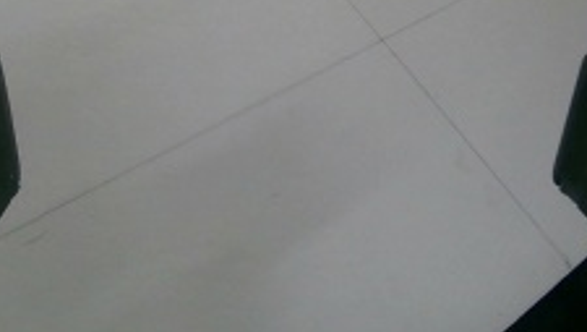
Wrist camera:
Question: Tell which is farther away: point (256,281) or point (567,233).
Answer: Between point (256,281) and point (567,233), the object deeper in the scene is point (567,233).

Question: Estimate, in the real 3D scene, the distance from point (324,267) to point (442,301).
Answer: Point (324,267) and point (442,301) are 4.0 centimeters apart.

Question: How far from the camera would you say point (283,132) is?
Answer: Point (283,132) is at a depth of 20.1 centimeters.

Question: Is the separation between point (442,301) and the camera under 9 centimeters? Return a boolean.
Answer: False

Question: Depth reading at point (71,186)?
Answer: By my estimate, point (71,186) is 17.3 centimeters from the camera.

